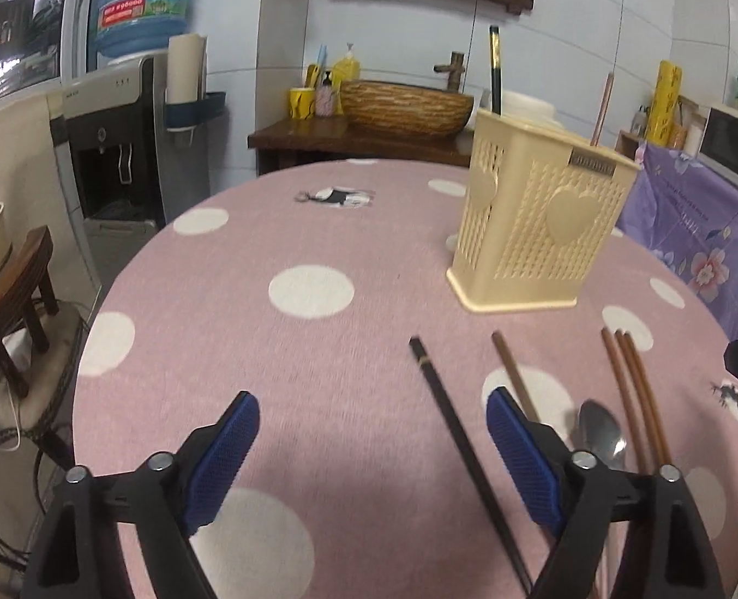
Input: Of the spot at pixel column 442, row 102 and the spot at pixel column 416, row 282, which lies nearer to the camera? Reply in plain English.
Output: The spot at pixel column 416, row 282, by the look of it.
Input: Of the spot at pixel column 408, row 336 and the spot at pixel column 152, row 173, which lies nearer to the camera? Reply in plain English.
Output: The spot at pixel column 408, row 336, by the look of it.
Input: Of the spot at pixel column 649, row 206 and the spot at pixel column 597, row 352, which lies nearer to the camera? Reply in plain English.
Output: The spot at pixel column 597, row 352, by the look of it.
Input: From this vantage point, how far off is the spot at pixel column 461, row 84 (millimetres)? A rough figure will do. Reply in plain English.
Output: Roughly 990 mm from the viewpoint.
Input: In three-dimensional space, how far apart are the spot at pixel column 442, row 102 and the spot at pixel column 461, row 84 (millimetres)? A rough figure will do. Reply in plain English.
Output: I'd say 435 mm.
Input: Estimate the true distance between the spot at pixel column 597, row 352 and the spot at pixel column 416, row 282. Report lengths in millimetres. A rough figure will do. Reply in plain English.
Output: 177 mm
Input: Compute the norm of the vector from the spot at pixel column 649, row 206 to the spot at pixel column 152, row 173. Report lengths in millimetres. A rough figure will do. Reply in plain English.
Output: Looks like 1361 mm.
